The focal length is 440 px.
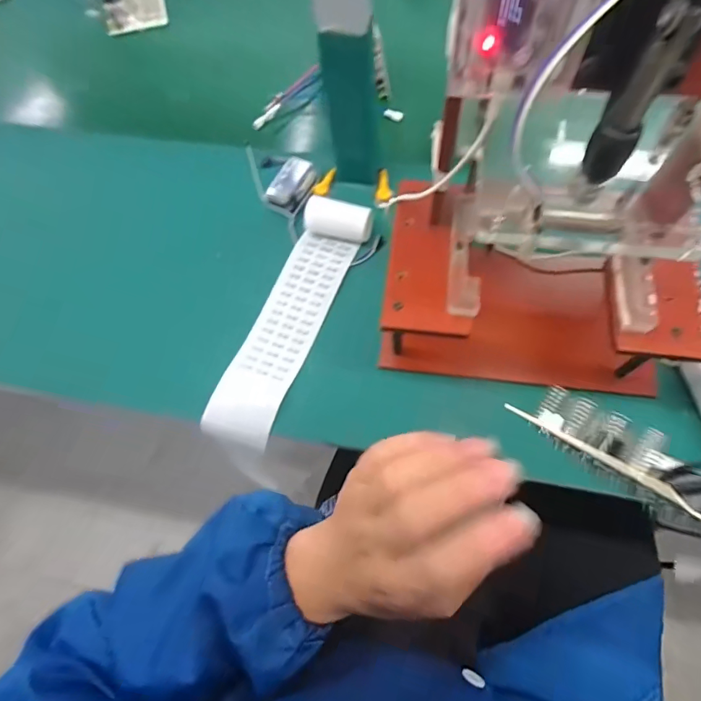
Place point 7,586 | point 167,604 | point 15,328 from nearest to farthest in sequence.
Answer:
1. point 167,604
2. point 7,586
3. point 15,328

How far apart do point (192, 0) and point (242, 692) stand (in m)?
0.930

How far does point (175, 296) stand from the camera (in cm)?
174.2

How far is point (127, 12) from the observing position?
70.9 cm

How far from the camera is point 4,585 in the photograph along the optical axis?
113.8cm

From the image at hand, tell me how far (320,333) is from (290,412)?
0.085 metres

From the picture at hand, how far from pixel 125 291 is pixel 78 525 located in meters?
0.787

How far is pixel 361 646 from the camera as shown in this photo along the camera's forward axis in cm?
38.7

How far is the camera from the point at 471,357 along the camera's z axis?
1.452ft

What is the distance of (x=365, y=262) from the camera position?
1.566 ft

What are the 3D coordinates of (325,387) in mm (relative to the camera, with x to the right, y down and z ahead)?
(-22, 35, 433)

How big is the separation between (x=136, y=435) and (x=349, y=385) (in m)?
1.030

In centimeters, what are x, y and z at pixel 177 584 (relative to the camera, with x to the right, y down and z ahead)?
(-11.5, 15.7, 31.2)

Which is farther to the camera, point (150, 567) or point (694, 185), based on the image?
point (150, 567)

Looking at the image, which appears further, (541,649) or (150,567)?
(541,649)

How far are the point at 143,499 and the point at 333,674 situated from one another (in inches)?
43.81

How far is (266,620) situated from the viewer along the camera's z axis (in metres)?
0.267

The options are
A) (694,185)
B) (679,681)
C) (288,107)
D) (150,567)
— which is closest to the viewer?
(694,185)

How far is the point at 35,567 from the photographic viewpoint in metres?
1.165

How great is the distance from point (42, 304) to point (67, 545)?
2.357ft

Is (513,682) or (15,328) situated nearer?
(513,682)

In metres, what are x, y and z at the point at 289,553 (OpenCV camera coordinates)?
(-0.038, 0.130, 0.292)

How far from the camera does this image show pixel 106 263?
151.5 centimetres
